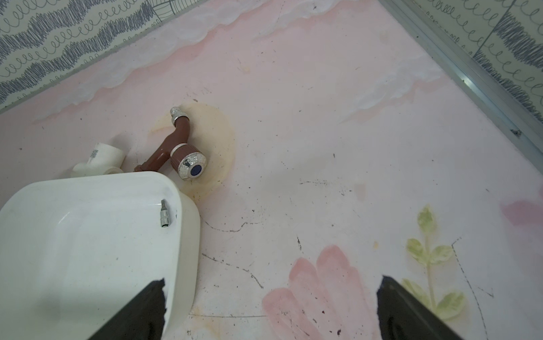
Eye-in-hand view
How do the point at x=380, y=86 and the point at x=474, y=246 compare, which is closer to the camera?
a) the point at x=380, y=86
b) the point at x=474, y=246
b)
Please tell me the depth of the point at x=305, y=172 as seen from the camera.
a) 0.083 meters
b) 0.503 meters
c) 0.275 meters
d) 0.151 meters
c)
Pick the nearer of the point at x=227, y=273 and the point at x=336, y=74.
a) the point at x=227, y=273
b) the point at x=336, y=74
a)
